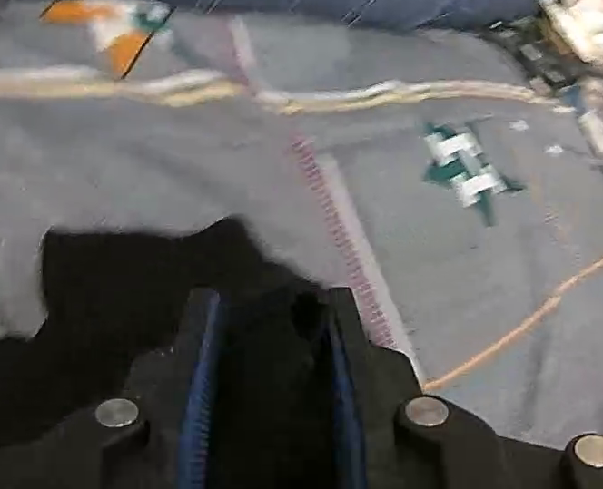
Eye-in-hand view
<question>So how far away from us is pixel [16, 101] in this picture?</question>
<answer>249 millimetres.</answer>
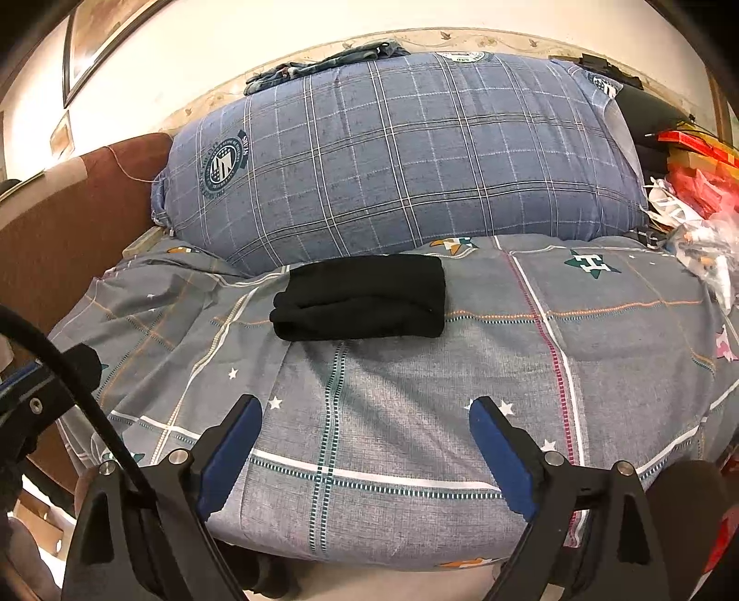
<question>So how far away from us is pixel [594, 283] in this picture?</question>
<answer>312 millimetres.</answer>
